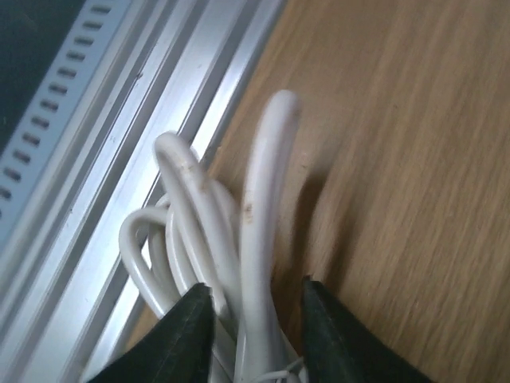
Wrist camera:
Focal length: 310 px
(1) Give the end-effector-frame move to the metal rail near (119, 136), all three parts. (Unit: centimeters) No need to be exact. Say it as you would aloud.
Solution: seven centimetres to the left, three centimetres up, eight centimetres forward
